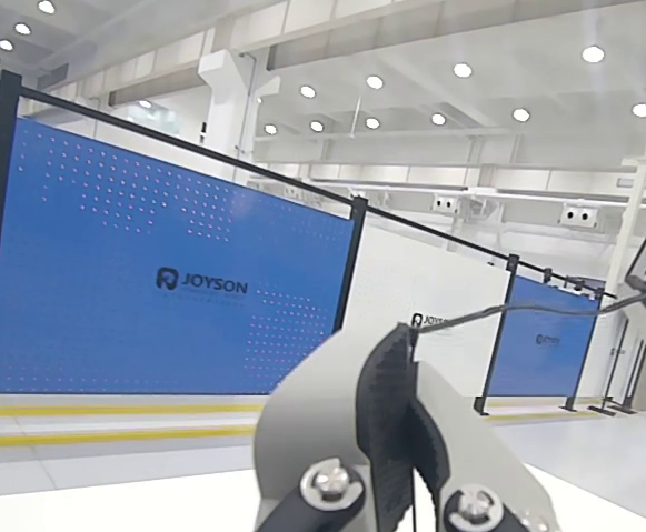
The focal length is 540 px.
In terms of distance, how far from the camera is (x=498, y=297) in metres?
3.721

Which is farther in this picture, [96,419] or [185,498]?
[96,419]

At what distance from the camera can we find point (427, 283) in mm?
3370

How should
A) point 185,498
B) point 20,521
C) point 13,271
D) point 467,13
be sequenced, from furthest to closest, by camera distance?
point 467,13
point 13,271
point 185,498
point 20,521

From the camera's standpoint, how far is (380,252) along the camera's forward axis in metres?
3.168

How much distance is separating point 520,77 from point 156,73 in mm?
3935

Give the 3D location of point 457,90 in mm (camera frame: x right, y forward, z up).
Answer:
(1405, 5770, 1820)

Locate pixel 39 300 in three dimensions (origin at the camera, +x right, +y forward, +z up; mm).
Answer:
(-996, 2012, -127)

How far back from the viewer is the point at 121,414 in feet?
7.631

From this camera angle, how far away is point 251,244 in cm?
253.6

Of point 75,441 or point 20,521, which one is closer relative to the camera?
point 20,521

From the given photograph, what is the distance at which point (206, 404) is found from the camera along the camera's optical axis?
2.650 metres

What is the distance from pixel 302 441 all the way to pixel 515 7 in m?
5.417

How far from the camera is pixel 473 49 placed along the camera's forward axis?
528.3cm

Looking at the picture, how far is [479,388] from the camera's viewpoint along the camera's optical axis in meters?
3.711

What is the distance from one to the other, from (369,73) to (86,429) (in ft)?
16.377

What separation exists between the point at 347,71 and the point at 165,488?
6144mm

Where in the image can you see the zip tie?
[508,308]
